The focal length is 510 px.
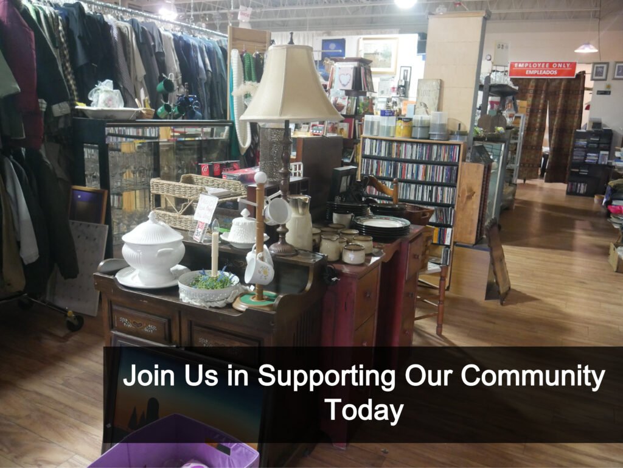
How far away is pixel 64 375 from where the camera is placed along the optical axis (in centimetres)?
289

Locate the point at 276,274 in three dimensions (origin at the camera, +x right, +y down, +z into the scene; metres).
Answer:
(-0.15, 0.17, 2.13)

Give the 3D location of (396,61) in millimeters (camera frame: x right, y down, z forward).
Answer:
(1494, -3010, 8914)

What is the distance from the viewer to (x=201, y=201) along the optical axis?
2195 mm

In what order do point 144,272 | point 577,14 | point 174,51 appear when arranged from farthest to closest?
1. point 577,14
2. point 174,51
3. point 144,272

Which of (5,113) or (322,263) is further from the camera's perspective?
(5,113)

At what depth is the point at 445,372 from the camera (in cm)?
318

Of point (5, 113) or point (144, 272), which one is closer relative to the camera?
point (144, 272)

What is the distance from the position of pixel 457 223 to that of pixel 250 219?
2.97 m

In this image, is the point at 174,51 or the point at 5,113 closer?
the point at 5,113

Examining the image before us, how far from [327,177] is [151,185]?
0.97 metres

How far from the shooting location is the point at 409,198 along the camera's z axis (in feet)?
17.2

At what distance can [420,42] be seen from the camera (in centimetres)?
830

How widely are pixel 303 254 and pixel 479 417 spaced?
1429mm

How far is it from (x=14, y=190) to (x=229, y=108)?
2.25 meters

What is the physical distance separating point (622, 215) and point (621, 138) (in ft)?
19.6

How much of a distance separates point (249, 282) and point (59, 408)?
145 cm

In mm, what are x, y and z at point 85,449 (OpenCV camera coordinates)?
(-1018, 970, 2297)

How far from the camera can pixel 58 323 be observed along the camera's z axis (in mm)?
3525

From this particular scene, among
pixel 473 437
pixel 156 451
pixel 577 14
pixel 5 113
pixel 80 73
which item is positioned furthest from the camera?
pixel 577 14

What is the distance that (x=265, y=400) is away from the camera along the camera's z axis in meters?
1.89

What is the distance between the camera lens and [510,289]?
4777 millimetres

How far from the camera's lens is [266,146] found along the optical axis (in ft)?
8.28
